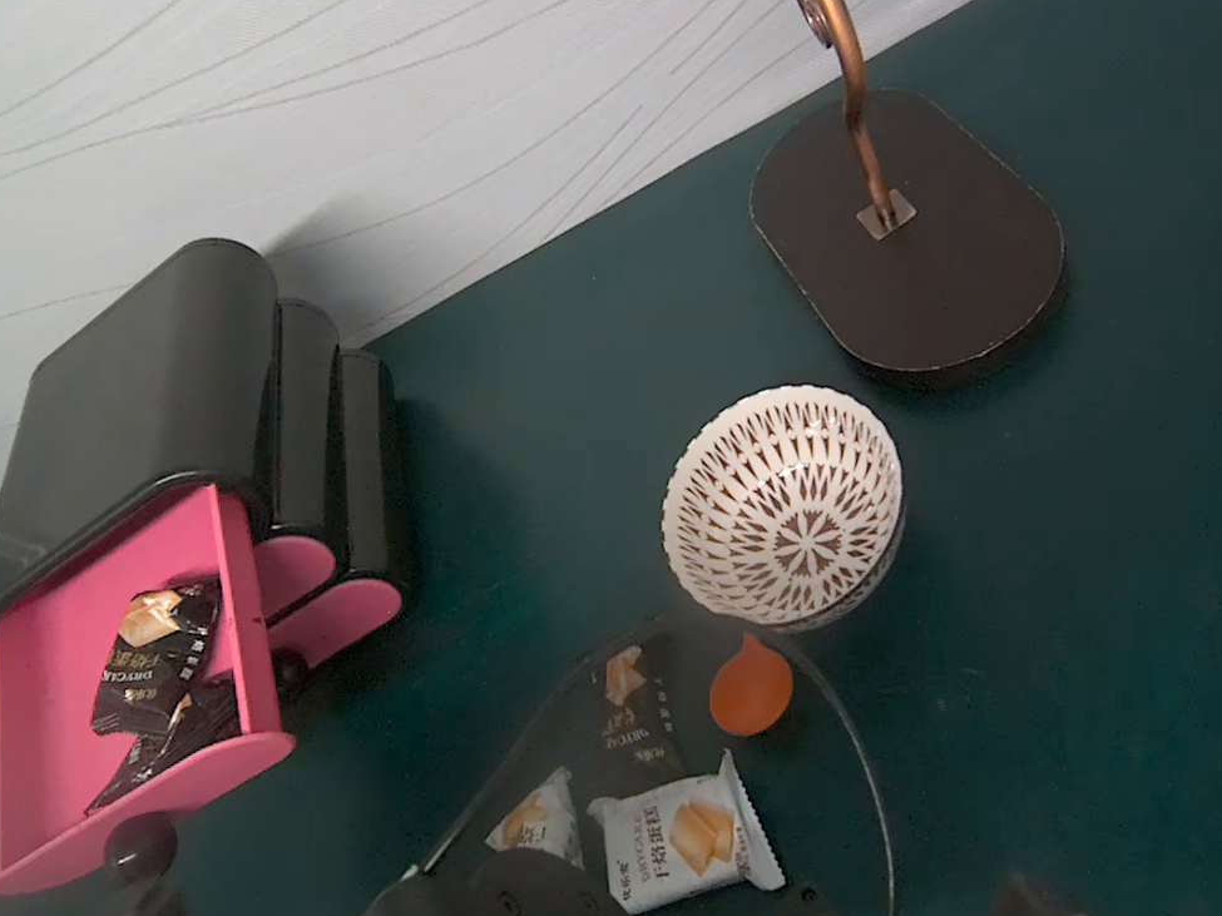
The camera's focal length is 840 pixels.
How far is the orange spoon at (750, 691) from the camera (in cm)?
38.0
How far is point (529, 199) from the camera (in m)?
0.65
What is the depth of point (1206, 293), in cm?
39.6
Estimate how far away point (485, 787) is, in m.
0.45
